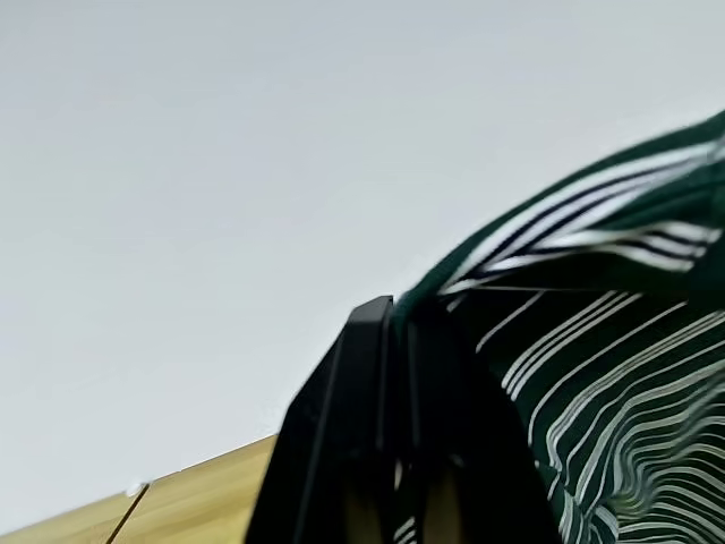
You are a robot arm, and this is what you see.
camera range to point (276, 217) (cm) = 55.0
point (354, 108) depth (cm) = 51.0
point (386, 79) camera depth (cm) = 50.1
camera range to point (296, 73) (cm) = 49.3
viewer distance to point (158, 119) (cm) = 50.6
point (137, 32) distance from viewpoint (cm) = 47.1
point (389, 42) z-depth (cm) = 48.7
